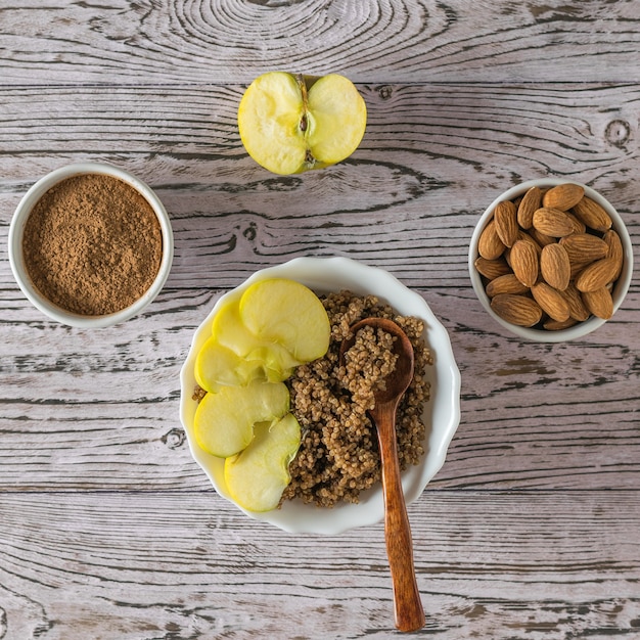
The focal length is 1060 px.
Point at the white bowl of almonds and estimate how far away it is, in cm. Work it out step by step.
Pixel: (551, 260)
Edges: (488, 207), (612, 313)
Span in the image = √((612 − 488)² + (313 − 207)²) = 163 px
True span ≈ 8.6 cm
Distance = focal length × true span ÷ span in the image = 1060 × 8.6 ÷ 163 = 55.9 cm
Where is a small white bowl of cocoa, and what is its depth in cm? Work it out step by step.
Pixel: (91, 244)
Edges: (52, 173), (128, 318)
Span in the image = √((128 − 52)² + (318 − 173)²) = 164 px
True span ≈ 8.6 cm
Distance = focal length × true span ÷ span in the image = 1060 × 8.6 ÷ 164 = 55.6 cm
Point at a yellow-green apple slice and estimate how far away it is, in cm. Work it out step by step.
Pixel: (301, 121)
Edges: (238, 125), (366, 117)
Span in the image = √((366 − 238)² + (125 − 117)²) = 128 px
True span ≈ 6.7 cm
Distance = focal length × true span ÷ span in the image = 1060 × 6.7 ÷ 128 = 55.5 cm
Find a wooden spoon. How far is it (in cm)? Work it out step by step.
Pixel: (393, 477)
Edges: (380, 318), (408, 628)
Span in the image = √((408 − 380)² + (628 − 318)²) = 311 px
True span ≈ 15.6 cm
Distance = focal length × true span ÷ span in the image = 1060 × 15.6 ÷ 311 = 53.2 cm
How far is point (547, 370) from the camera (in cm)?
60.0
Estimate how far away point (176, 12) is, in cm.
58.9
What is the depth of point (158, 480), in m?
0.61
